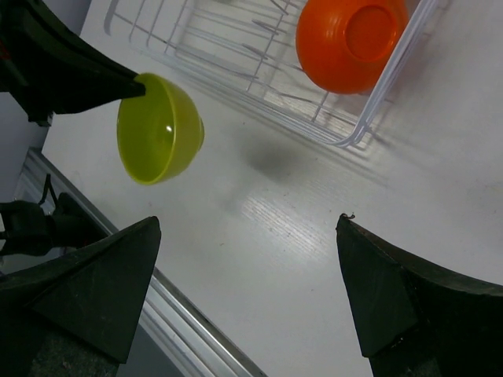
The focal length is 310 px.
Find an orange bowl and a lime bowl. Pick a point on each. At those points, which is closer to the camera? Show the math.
Orange bowl: at (348, 38), depth ~ 26.7 cm
Lime bowl: at (159, 123), depth ~ 35.5 cm
Comparison: 26.7 < 35.5
Closer to the camera: orange bowl
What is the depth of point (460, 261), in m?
0.310
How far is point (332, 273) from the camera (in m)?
0.374
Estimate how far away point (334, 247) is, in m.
0.375
